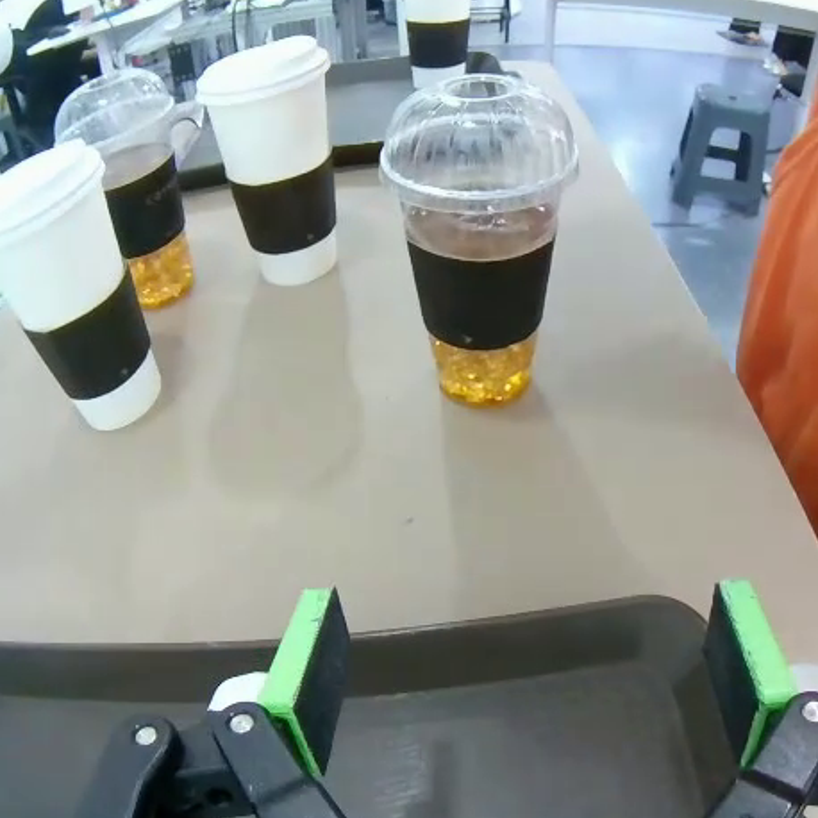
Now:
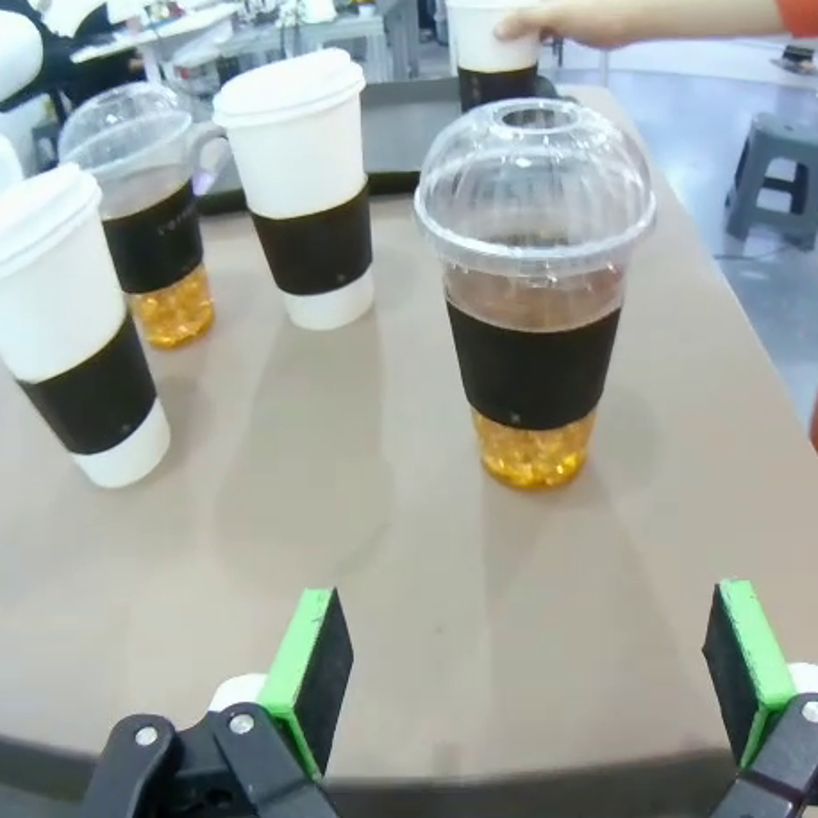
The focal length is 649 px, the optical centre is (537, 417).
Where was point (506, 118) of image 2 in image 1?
[454, 90]
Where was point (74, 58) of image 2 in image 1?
[29, 50]
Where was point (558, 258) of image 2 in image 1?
[498, 198]
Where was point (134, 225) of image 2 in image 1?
[126, 196]
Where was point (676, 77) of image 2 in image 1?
[622, 51]
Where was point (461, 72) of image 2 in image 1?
[412, 51]
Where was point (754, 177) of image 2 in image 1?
[698, 147]
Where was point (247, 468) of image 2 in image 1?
[232, 406]
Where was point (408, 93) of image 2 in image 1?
[364, 73]
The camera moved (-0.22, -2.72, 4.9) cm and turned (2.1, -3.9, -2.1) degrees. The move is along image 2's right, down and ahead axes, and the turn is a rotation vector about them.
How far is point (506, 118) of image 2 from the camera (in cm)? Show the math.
Same point in image 1: (454, 90)
Lens distortion: too large to triangulate
Estimated depth ≈ 21.6 cm
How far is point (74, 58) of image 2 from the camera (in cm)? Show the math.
Same point in image 1: (29, 50)
Lens distortion: too large to triangulate
Estimated depth ≈ 170.4 cm
